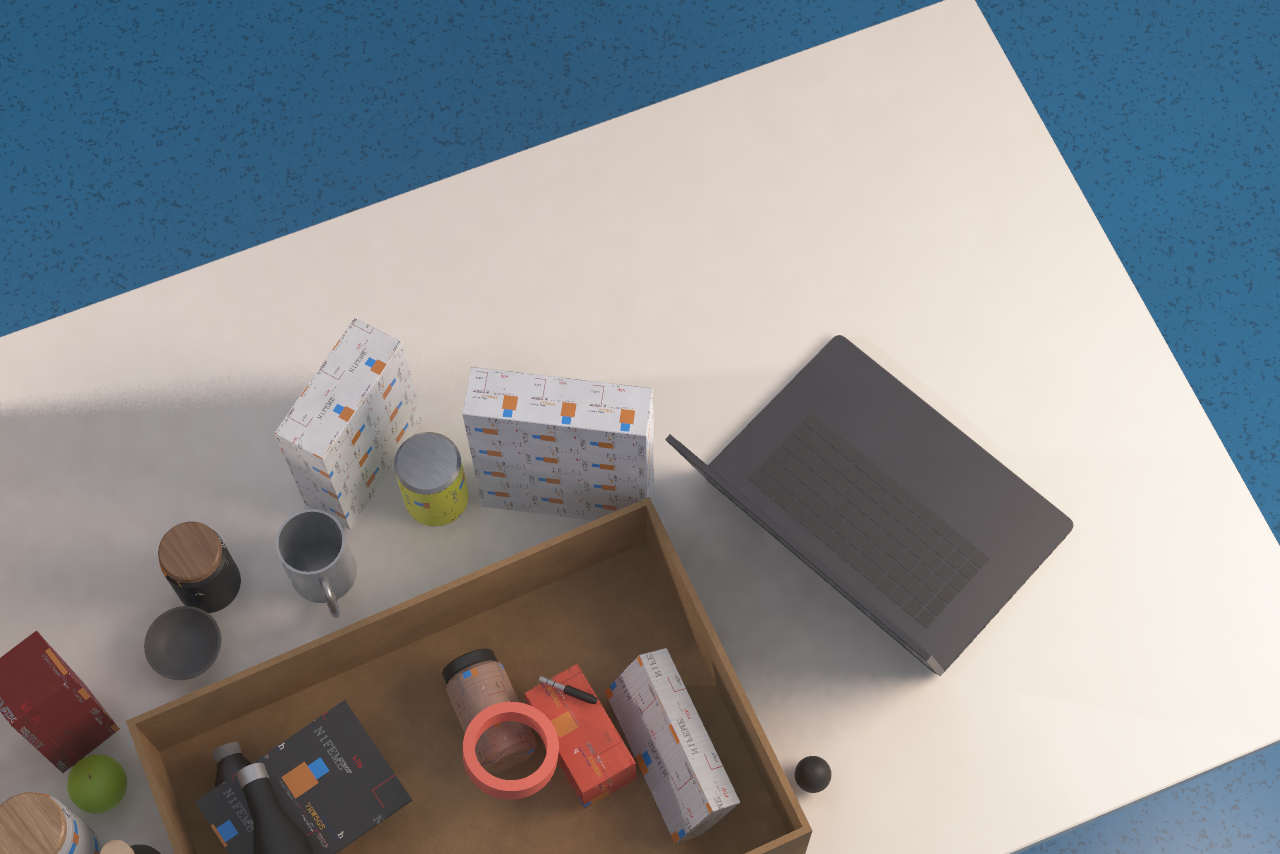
The range from the camera to the book located at (x=315, y=787) is 2.24 m.
For the ball located at (x=812, y=774) versus the point at (x=532, y=90), the deeper object is the point at (x=532, y=90).
The distance from the camera to the box located at (x=671, y=746) is 2.24 m.
The point at (x=1078, y=23) has a depth from the camera of 3.39 m.
Measured from the camera, the closer of the point at (x=1121, y=822) and the point at (x=898, y=603) is the point at (x=898, y=603).
From the viewpoint of this photo, the point at (x=595, y=524) is 2.30 m away.
From where the picture was taken, the point at (x=114, y=541) is about 2.42 m away.
